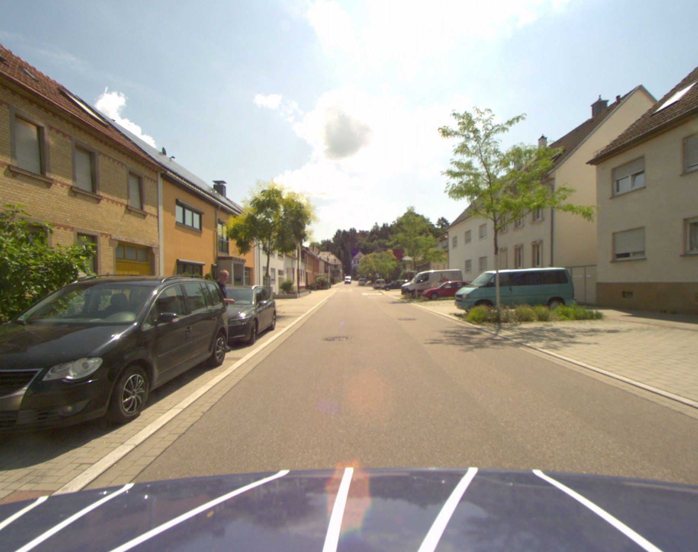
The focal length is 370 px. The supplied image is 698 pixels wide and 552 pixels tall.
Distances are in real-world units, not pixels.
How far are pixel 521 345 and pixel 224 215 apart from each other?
21.4 metres

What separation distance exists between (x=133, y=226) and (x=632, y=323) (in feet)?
61.9

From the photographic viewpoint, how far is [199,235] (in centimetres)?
2128

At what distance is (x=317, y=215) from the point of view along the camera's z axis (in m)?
18.1

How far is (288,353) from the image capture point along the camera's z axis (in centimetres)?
867

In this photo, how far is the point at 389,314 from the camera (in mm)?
17887

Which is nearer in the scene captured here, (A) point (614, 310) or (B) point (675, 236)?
(B) point (675, 236)

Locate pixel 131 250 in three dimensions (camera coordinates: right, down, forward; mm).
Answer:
(-9064, -1035, 15262)

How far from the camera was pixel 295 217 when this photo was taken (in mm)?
16504

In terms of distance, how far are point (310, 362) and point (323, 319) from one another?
322 inches

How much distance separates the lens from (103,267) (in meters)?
13.3

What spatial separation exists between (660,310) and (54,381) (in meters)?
17.9

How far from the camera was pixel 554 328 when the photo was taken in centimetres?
1176

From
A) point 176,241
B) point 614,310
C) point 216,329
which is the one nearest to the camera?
point 216,329

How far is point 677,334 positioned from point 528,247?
49.3 ft

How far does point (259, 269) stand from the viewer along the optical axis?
33.7 meters

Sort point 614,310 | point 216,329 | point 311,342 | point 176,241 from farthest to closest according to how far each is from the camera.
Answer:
1. point 176,241
2. point 614,310
3. point 311,342
4. point 216,329

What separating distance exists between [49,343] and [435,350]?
724 centimetres

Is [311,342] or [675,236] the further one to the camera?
[675,236]

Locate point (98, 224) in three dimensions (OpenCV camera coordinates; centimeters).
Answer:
(-891, -180, 1305)

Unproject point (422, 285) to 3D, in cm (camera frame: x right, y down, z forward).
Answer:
(621, 82, 3098)

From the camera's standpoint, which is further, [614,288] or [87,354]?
[614,288]

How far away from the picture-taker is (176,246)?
60.9 feet
